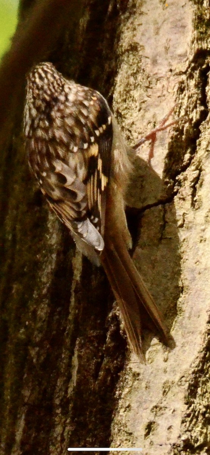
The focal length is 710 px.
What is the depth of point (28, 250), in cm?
29.7
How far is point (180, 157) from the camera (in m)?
0.26
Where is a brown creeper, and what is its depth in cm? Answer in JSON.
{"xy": [87, 183], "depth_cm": 26.9}
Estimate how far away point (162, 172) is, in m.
0.26
